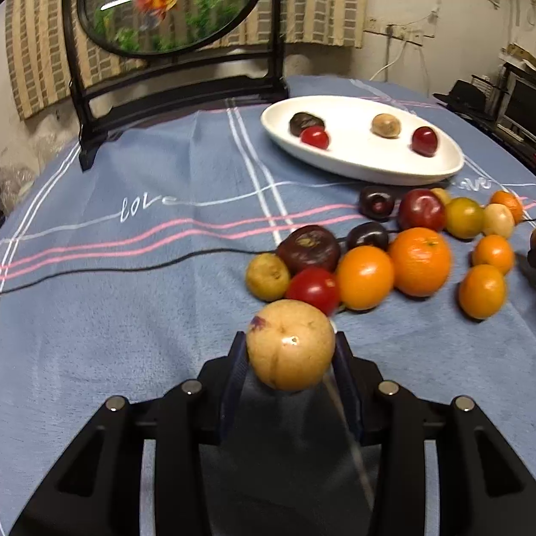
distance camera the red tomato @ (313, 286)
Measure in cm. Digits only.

13.6

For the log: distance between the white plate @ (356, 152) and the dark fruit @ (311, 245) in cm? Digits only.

17.6

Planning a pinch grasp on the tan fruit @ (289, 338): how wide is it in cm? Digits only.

3.7

